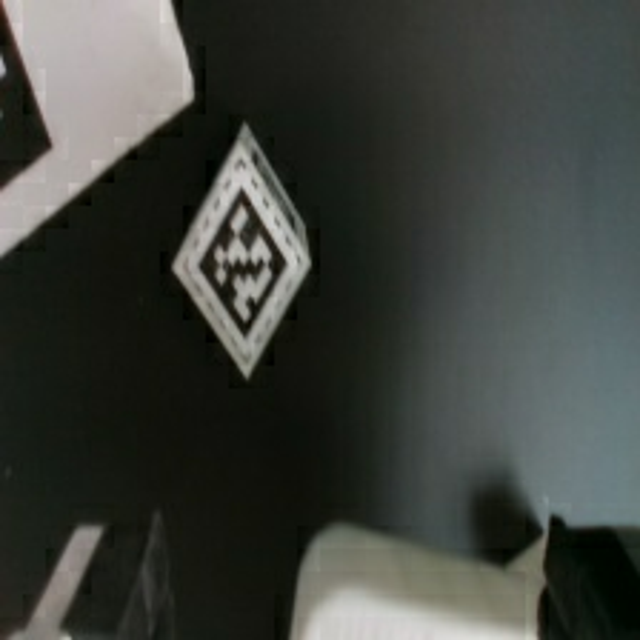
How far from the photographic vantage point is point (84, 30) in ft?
0.495

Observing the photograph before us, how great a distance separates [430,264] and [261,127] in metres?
0.072

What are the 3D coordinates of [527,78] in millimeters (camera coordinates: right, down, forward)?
(76, -50, 169)

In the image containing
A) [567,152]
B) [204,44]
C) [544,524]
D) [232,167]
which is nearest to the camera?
[232,167]

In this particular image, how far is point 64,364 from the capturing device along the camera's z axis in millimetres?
170

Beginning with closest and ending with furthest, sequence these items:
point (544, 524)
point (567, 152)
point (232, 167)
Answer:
point (232, 167), point (567, 152), point (544, 524)

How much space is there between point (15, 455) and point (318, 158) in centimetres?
13.3

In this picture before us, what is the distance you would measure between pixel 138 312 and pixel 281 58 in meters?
0.075

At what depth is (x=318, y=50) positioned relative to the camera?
160mm

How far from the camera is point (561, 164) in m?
0.176

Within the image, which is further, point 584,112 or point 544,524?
point 544,524

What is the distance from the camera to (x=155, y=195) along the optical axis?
0.534 ft

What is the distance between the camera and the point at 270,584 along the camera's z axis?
197 mm

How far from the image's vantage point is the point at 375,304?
179mm

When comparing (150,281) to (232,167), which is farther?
(150,281)

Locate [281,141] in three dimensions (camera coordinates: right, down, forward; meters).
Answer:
(-0.016, -0.036, 0.164)

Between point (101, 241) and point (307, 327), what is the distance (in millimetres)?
77

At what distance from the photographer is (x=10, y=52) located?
0.150 m

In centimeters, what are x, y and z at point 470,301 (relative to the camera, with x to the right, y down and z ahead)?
(5.9, -0.3, 18.3)

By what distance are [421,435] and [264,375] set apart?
0.223 ft

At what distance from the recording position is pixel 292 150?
165 mm

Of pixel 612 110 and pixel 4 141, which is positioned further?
pixel 612 110

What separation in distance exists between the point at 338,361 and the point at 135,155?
8.6 cm
